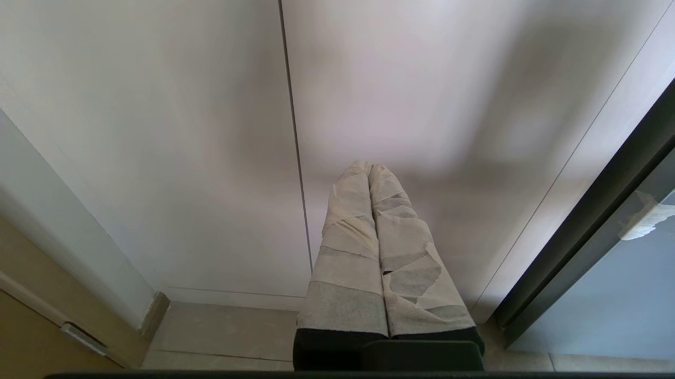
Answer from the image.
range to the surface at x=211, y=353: 1.020 metres.
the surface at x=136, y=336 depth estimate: 0.957 metres.
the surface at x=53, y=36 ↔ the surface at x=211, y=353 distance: 0.893 metres.
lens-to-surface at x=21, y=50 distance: 0.481 metres.
